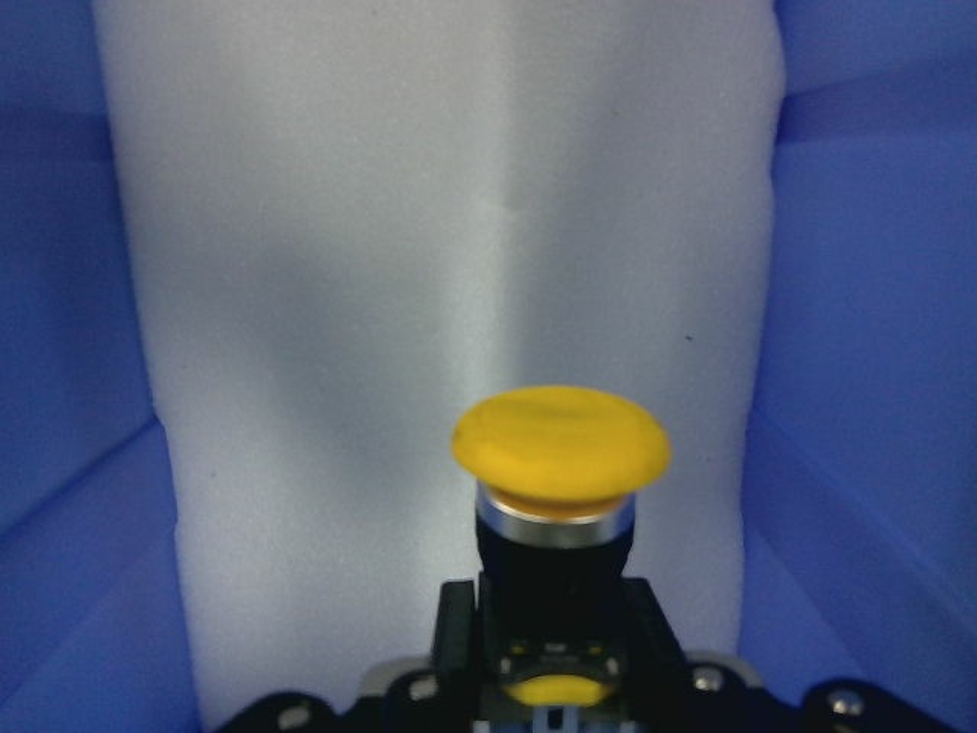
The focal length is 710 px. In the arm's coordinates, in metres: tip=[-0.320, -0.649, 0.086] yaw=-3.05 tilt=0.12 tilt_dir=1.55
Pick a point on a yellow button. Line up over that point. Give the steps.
Yellow button: at (562, 458)
Going straight down, the gripper lands at: (532, 500)
Gap right in the picture ≈ 0.001 m
Gap up in the picture ≈ 0.049 m
Picture right, in the arm's axes = (cos(yaw), sin(yaw)) = (cos(-3.05), sin(-3.05)) = (-0.996, -0.091)
Picture up, in the arm's axes = (-sin(yaw), cos(yaw)) = (0.091, -0.996)
Move = gap right × picture right + gap up × picture up = 0.001 × (-0.996, -0.091) + 0.049 × (0.091, -0.996) = (0.003, -0.049) m
New position = tip + move = (-0.320, -0.649) + (0.003, -0.049) = (-0.317, -0.698) m
Distance to move = √(0.003² + (-0.049)²) = 0.049 m
Lined up already (within 0.02 m)? 0.049 ≥ 0.02, so no
